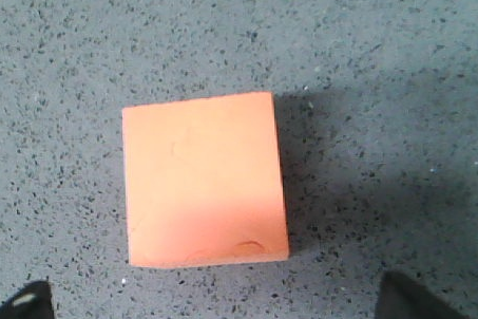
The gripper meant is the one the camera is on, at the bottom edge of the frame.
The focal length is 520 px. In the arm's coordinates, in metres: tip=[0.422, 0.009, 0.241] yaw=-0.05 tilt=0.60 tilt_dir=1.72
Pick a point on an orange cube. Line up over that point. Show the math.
Orange cube: pixel (204, 186)
Spot straight below the gripper: (264, 304)
Gap right in the image ≈ -0.016 m
Gap up in the image ≈ 0.045 m
Image right, in the arm's axes = (cos(yaw), sin(yaw)) = (cos(-0.05), sin(-0.05)) = (0.999, -0.050)
Image up, in the arm's axes = (-sin(yaw), cos(yaw)) = (0.050, 0.999)
Move = gap right × image right + gap up × image up = -0.016 × (0.999, -0.050) + 0.045 × (0.050, 0.999) = (-0.014, 0.046) m
Target = tip + move = (0.422, 0.009) + (-0.014, 0.046) = (0.408, 0.055) m
Length of the move = √((-0.014)² + 0.046²) = 0.048 m
Lined up before the move (within 0.02 m)? 0.048 ≥ 0.02, so no
